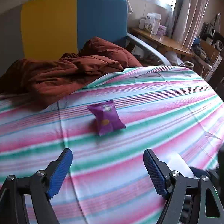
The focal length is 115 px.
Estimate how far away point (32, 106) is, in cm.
22.7
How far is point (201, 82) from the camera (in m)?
0.430
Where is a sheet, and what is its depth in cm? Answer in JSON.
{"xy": [164, 100], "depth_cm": 29.4}
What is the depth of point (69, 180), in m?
0.156
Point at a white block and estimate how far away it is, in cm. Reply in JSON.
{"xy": [179, 162], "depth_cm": 18.3}
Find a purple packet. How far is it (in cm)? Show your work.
Location: (107, 119)
Edge pixels: (100, 102), (112, 131)
Size in the image = √((112 - 100)² + (131 - 102)²) = 31 px
Actual size ≈ 6.1 cm
Depth = focal length · actual size / size in the image = 115 · 6.1 / 31 = 22.6 cm
